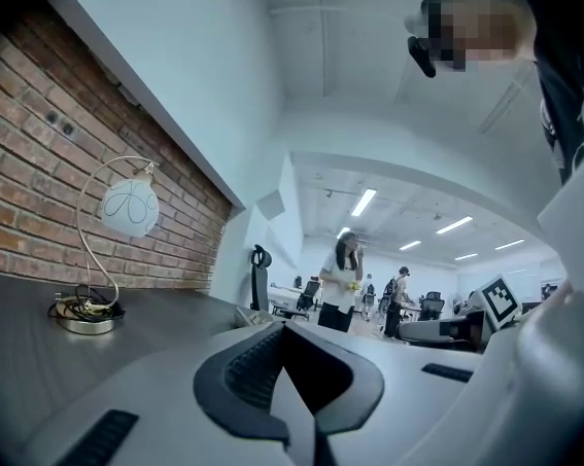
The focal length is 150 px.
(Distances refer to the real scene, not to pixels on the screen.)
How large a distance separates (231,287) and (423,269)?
6723mm

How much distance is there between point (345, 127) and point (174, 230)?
1.866 metres

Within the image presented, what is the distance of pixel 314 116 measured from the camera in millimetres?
1595

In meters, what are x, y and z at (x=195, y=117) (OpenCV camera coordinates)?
(-0.421, -0.524, 0.534)

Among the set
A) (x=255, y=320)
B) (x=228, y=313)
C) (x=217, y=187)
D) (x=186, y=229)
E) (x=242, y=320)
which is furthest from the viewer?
(x=217, y=187)

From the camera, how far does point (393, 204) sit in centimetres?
361.2

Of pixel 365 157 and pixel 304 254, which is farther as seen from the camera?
pixel 304 254

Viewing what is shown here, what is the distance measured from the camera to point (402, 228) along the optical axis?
468.8 centimetres

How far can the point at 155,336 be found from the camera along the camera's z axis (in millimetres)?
247

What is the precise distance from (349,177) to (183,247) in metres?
3.228

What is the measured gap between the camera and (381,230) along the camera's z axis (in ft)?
16.945

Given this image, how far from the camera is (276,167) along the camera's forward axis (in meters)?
1.285

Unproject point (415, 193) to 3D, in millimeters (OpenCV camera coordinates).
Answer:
(2848, -930, 3044)

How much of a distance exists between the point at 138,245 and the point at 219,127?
72.3 centimetres

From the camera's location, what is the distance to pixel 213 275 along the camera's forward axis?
1.052 metres

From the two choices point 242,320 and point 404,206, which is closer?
point 242,320

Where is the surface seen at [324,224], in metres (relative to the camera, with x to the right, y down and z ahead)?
(1.167, -0.296, 5.434)

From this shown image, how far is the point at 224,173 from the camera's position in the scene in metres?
0.841

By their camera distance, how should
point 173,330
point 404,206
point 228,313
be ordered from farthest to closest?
point 404,206
point 228,313
point 173,330

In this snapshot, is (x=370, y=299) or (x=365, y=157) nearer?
(x=365, y=157)

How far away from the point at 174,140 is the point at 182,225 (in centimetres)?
43.8

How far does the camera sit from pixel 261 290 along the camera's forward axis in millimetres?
1076

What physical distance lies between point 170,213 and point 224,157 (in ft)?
1.421
